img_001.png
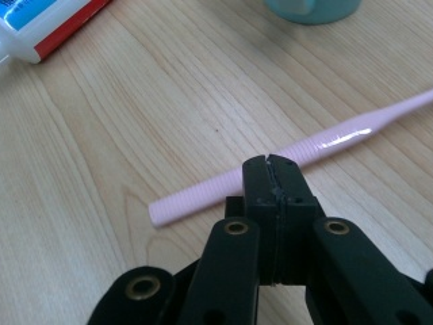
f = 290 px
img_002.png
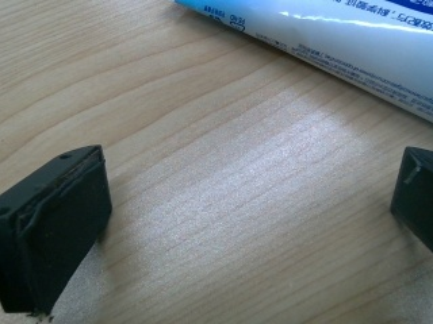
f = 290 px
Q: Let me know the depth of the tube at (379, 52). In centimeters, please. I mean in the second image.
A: 9
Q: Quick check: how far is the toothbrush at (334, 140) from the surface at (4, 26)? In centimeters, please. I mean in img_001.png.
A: 20
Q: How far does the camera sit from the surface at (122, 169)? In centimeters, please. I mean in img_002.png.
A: 11
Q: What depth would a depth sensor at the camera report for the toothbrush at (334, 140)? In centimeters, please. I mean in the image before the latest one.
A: 14
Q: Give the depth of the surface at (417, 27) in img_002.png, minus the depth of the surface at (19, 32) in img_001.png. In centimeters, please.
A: -10
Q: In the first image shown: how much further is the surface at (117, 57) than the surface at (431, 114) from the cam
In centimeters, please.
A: 6
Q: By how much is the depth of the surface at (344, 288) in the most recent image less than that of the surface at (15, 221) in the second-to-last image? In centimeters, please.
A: 7
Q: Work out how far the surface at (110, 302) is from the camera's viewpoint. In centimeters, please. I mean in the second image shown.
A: 9
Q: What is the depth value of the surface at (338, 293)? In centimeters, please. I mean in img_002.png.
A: 9
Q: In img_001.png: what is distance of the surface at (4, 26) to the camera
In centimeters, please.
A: 18
